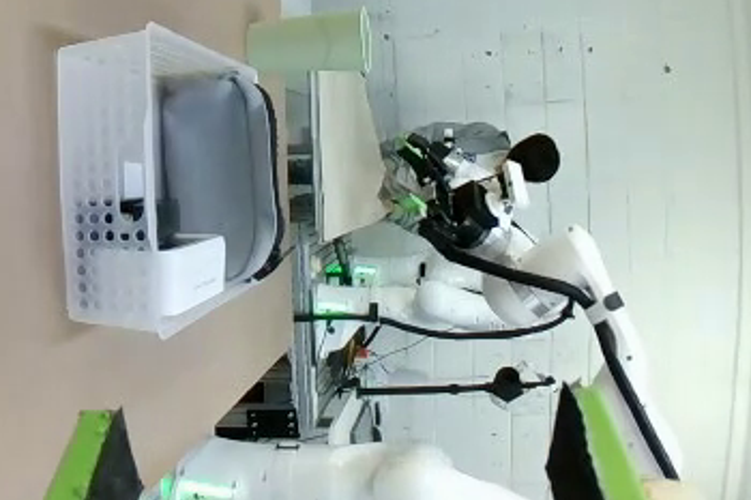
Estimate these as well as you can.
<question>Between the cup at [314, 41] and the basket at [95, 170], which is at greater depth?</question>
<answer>the cup</answer>
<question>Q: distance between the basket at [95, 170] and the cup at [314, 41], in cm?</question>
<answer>~53.0 centimetres</answer>
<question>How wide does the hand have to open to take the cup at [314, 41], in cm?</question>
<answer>~7.6 centimetres</answer>
